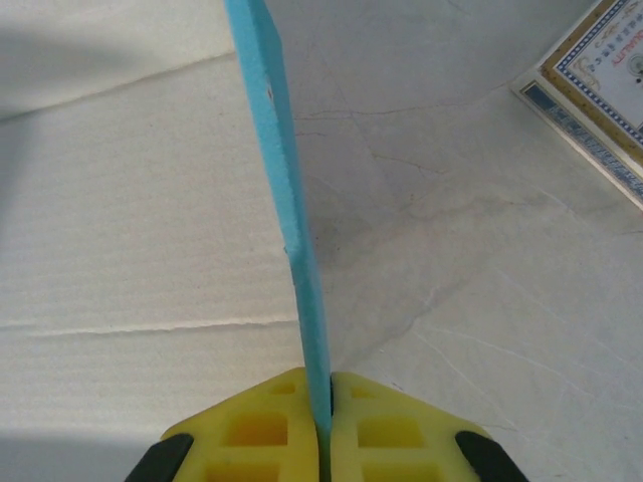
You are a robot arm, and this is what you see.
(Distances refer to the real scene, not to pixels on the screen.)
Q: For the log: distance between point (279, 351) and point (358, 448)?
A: It's about 9.1 centimetres.
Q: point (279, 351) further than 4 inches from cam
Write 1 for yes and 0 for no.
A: 1
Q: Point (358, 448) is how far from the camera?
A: Close to 6.0 centimetres.
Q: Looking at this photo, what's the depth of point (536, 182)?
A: I'd estimate 14.7 centimetres.
